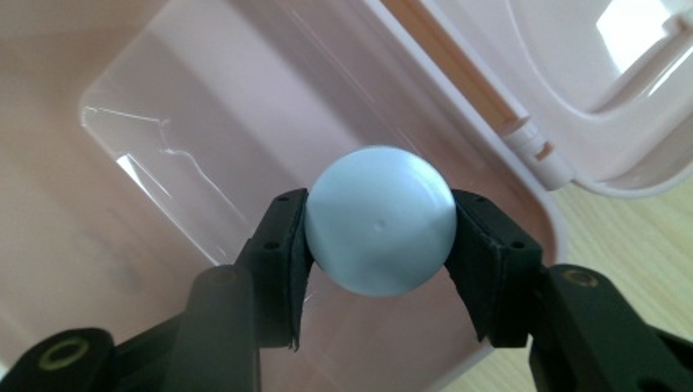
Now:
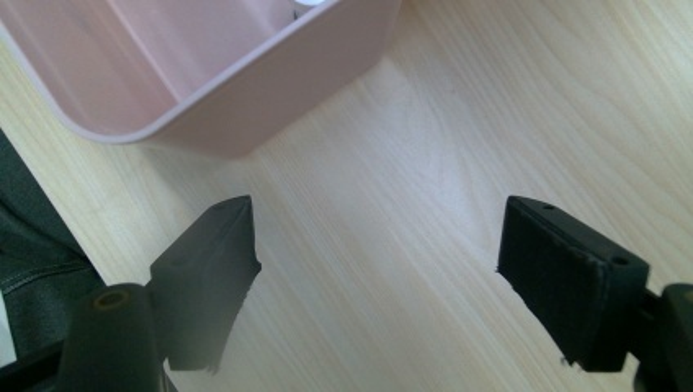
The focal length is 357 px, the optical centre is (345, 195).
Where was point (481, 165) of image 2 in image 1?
hidden
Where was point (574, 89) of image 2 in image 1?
[662, 213]
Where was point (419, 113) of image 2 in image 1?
hidden
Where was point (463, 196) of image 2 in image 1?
hidden
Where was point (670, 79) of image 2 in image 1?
out of view
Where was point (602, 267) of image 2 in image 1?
on the gripper
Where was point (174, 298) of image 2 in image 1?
on the gripper
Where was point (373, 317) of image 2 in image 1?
out of view
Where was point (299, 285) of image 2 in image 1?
out of view
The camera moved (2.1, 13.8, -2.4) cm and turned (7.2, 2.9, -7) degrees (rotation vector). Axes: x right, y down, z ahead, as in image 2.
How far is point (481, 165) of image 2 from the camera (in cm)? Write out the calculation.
Match in image 1: hidden, so can't triangulate
Depth ≈ 24.9 cm
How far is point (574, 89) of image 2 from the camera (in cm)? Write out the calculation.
Match in image 1: (662, 213)
Lens distortion: small
Corrected for the turn = (662, 213) rotated by (-7.2, -2.9, 7) degrees = (630, 294)
Shift in y = 294 - 89 = 205 px
Pixels from centre = 294 - 195 = 99 px
Depth = (focal length * move down - pixels from centre * move ahead) / shift = (357 * 13.8 - 99 * (-2.4)) / 205 = (4926.6 - (-237.6)) / 205 = 5164.2 / 205 = 25.2 cm
